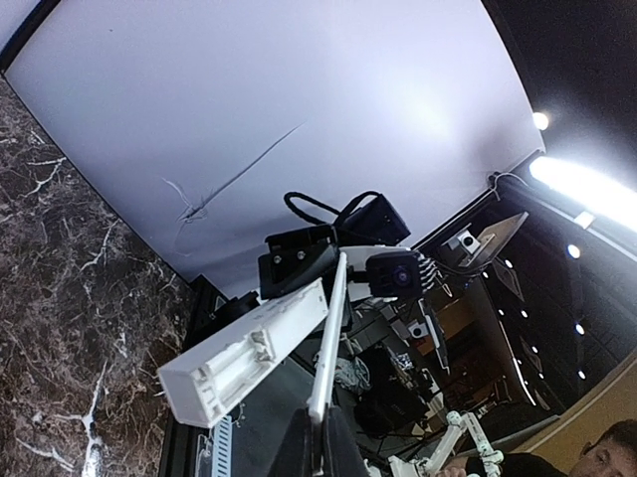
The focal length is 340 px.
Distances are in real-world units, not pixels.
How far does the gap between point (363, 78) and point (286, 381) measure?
726 mm

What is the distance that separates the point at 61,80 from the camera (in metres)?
0.55

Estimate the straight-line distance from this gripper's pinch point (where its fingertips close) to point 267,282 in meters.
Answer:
0.17

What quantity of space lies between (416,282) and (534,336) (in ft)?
18.04

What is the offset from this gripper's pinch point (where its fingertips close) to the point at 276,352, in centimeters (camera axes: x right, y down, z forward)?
(-2.1, 0.8, 9.0)

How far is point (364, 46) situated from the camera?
0.62 metres

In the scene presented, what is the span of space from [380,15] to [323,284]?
24.43 inches

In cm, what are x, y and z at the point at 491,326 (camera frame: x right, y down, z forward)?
(300.0, 143.5, 500.9)

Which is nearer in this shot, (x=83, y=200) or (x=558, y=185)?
(x=83, y=200)

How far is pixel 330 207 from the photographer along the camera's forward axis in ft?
2.50

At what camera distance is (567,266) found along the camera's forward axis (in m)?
3.25

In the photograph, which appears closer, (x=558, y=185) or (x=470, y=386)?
(x=558, y=185)

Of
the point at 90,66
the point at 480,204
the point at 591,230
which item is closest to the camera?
the point at 591,230

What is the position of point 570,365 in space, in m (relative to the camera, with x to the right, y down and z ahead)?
(3.651, 1.756, 3.597)

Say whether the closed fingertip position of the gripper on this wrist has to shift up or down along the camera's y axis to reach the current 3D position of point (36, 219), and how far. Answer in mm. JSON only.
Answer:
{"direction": "up", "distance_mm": 86}

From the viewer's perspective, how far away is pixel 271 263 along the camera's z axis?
28.2cm

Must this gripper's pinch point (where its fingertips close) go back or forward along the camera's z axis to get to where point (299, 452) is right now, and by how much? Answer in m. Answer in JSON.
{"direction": "back", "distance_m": 0.026}

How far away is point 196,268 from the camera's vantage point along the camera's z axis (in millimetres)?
786

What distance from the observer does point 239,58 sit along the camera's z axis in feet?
1.99

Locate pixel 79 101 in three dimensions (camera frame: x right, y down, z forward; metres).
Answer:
(-0.497, -0.297, 0.577)

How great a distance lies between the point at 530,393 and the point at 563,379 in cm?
61.3

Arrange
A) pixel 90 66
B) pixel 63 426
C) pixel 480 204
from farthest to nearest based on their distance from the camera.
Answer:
pixel 480 204
pixel 90 66
pixel 63 426

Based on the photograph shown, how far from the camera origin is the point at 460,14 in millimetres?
607

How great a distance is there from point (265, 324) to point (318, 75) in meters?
0.60

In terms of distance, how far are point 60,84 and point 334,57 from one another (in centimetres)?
60.2

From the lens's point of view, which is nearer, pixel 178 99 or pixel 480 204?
pixel 178 99

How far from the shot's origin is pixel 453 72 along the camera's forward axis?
663 millimetres
